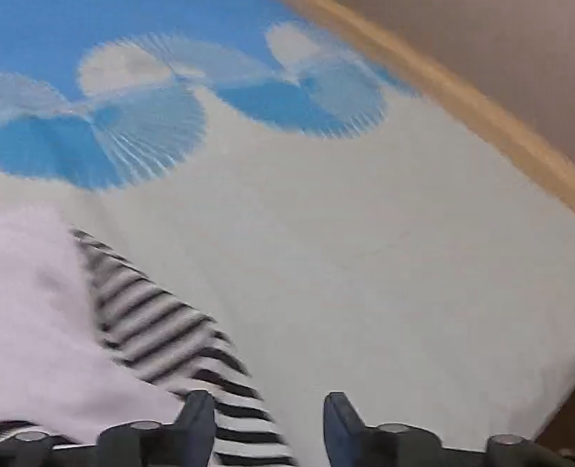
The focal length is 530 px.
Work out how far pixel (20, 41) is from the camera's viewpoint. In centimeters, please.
62.4 centimeters.
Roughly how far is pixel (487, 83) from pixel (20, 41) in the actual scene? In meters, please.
0.931 meters.
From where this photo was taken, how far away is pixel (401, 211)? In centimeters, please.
52.2 centimeters.
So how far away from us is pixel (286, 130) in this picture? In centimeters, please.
58.2 centimeters.
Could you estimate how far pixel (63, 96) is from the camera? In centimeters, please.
53.7 centimeters.
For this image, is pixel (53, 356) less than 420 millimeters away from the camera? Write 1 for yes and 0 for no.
1
